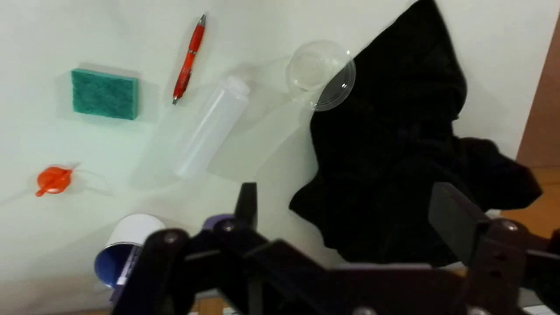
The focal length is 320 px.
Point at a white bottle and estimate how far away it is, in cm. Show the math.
Location: (199, 145)
Edges: (178, 176), (241, 80)
Apparent size = √((241 − 178)² + (176 − 80)²) = 115 px
True size ≈ 18.1 cm
Depth = focal length × true size / apparent size = 320 × 18.1 / 115 = 50.4 cm
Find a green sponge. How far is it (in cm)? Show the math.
Location: (106, 92)
Edges: (101, 115), (107, 74)
Apparent size = √((107 − 101)² + (115 − 74)²) = 41 px
True size ≈ 6.0 cm
Depth = focal length × true size / apparent size = 320 × 6.0 / 41 = 46.8 cm
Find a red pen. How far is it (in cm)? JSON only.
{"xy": [183, 78], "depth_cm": 46.8}
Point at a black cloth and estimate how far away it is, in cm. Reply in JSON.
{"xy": [390, 150], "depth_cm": 51.1}
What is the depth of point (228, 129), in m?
0.499
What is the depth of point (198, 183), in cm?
55.4
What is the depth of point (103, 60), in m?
0.453
